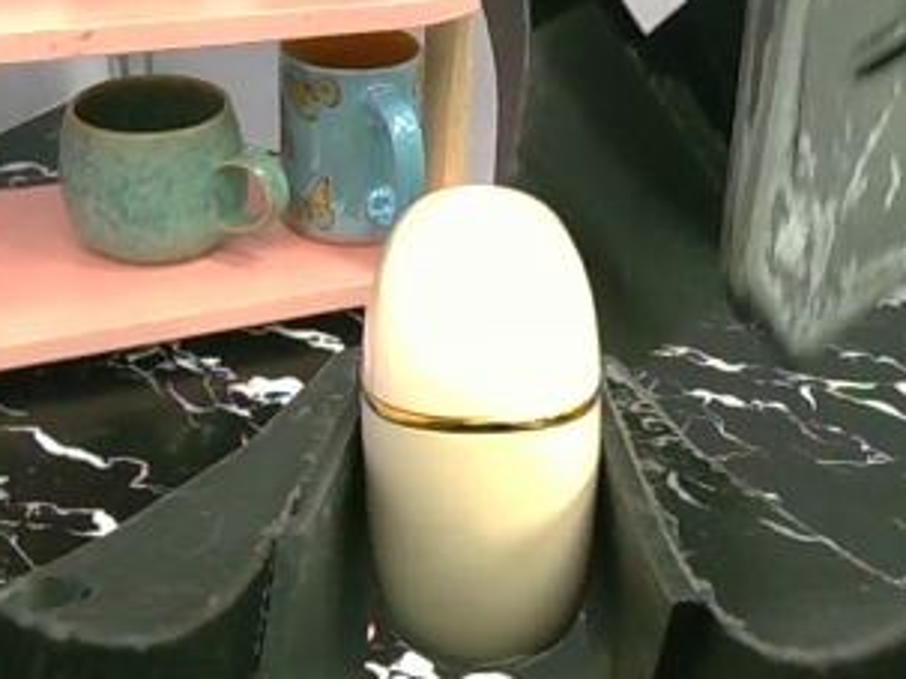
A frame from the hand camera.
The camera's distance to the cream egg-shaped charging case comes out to 11.2 cm.
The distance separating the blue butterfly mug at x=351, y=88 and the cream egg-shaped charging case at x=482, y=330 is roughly 55.5 cm.
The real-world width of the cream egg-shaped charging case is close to 2.3 cm.
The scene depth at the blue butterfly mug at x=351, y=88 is 65.3 cm.
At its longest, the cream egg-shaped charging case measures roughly 4.8 cm.
